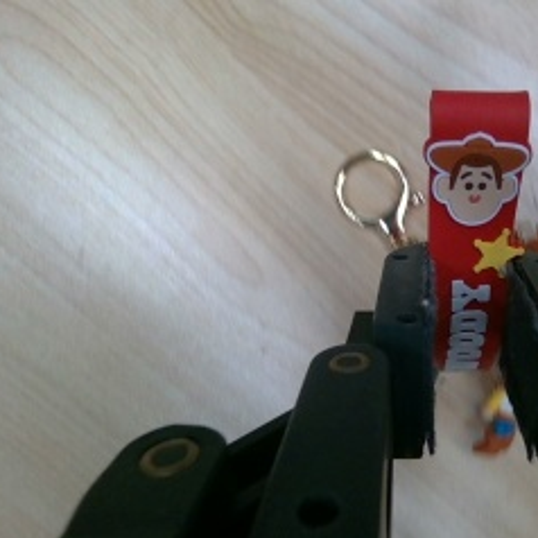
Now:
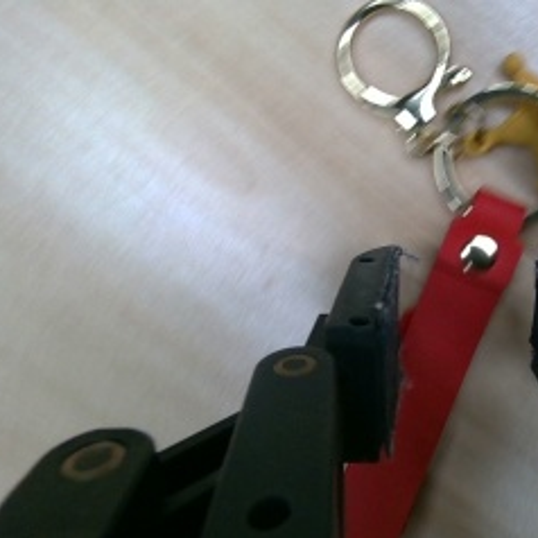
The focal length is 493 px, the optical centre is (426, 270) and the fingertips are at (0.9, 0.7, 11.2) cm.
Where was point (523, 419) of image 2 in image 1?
[449, 471]
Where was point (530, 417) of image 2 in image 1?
[454, 469]
